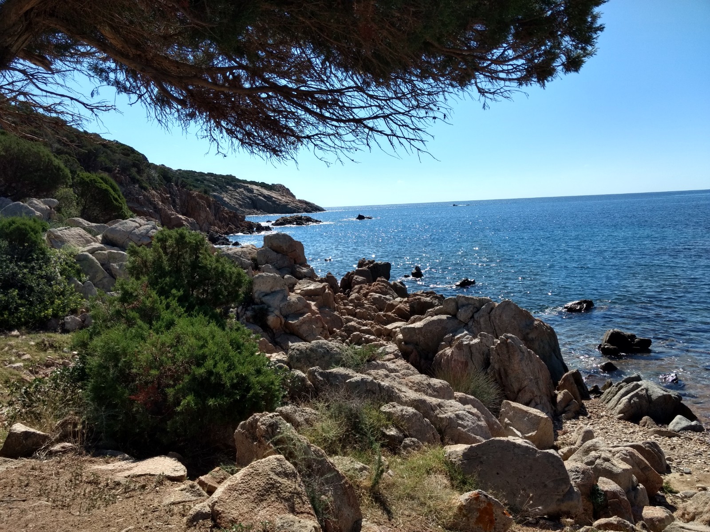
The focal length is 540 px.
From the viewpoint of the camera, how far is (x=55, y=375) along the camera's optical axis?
6480 millimetres

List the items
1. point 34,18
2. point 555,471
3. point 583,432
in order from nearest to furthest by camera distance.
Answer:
point 34,18
point 555,471
point 583,432

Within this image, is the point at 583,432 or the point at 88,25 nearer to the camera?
the point at 88,25

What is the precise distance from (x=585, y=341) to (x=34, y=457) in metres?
18.6

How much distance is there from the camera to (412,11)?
475 centimetres

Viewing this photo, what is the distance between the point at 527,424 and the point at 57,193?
2572 cm

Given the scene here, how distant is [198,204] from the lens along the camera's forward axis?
239 feet

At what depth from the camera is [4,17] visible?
4.28m

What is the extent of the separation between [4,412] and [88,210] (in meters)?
25.9

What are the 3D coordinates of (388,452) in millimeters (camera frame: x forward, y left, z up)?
(5691, -356, -1986)

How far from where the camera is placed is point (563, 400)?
41.2 ft

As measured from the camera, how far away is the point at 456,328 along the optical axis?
14.4m

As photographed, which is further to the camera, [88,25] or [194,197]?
[194,197]

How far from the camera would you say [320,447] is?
5.27 m

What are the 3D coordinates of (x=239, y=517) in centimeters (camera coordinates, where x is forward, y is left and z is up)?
(332, 71, -156)

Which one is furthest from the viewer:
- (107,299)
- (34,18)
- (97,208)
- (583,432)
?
(97,208)

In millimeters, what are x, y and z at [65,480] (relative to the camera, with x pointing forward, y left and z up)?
(4203, 2270, -1682)

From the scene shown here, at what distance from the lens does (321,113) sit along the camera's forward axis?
568cm

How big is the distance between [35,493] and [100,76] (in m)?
4.36

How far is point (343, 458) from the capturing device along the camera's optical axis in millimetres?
4980

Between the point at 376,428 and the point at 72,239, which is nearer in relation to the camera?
the point at 376,428

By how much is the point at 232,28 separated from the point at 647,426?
38.7 ft

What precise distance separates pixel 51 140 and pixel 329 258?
136 ft
